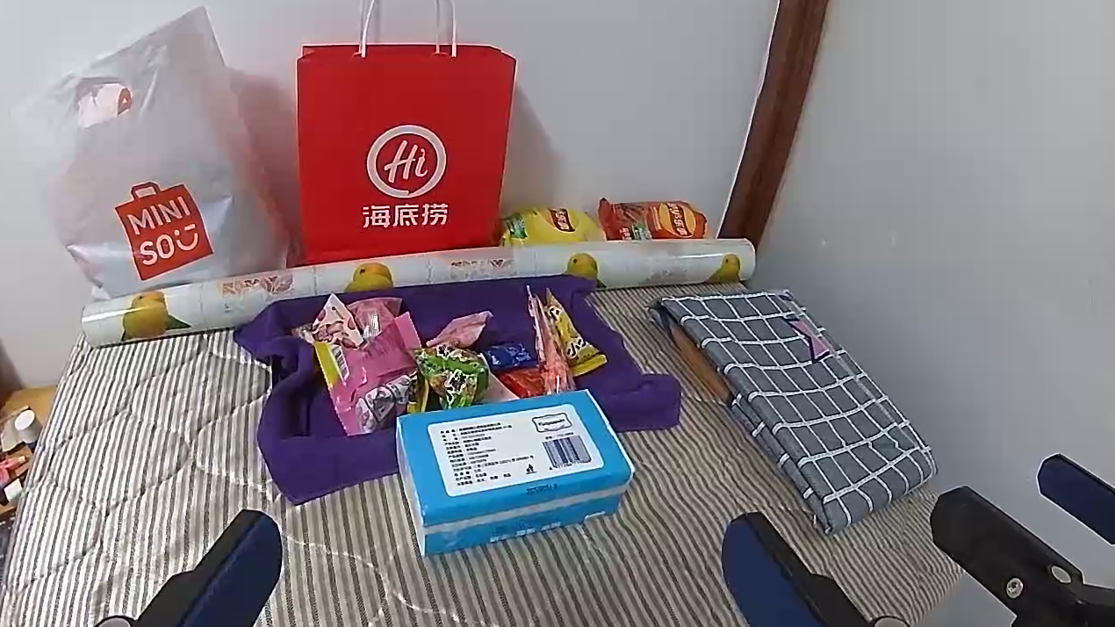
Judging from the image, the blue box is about 0.160 m long.
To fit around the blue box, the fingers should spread 0.099 m.
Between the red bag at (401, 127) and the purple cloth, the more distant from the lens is the red bag.
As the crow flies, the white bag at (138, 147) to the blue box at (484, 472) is 0.431 m.
